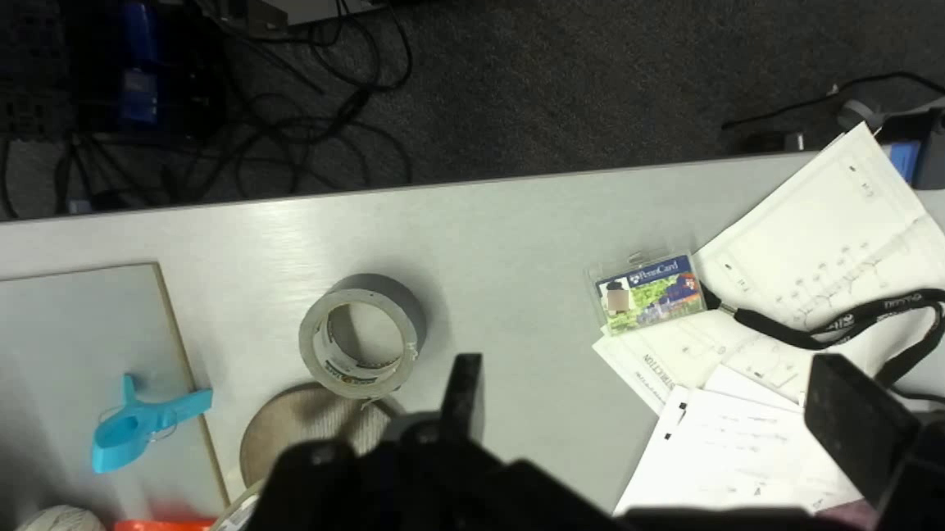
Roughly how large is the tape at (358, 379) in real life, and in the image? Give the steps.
Physical span ≈ 11.2 cm
Edge pixels: (334, 392), (391, 278)
Span in the image = √((391 - 334)² + (392 - 278)²) = 127 px
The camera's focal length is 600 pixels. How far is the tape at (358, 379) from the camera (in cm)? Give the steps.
Depth = focal length × physical span / span in the image = 600 × 11.2 / 127 = 52.9 cm
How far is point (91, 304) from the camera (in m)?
0.559
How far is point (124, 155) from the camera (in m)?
1.314
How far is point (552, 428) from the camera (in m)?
0.600
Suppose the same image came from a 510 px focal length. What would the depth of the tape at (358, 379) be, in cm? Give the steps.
Depth = focal length × physical span / span in the image = 510 × 11.2 / 127 = 45.0 cm
